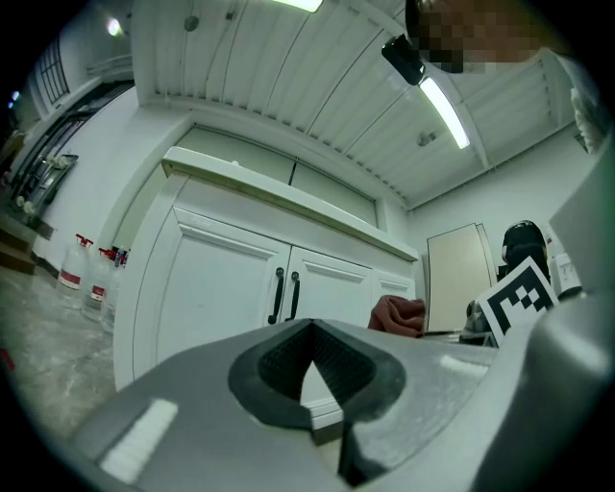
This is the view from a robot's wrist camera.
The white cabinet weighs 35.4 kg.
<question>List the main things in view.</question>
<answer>White cabinet, black handles, reddish-brown cloth, clear bottles, black-and-white marker, ceiling lights, gripper</answer>
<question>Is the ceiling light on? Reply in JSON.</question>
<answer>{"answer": "yes"}</answer>
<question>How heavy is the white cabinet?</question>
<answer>35.4 kg</answer>
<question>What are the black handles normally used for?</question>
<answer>They are used to pull the cabinet doors open and shut.</answer>
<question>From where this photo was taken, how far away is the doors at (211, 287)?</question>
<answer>It's 25.2 centimeters away.</answer>
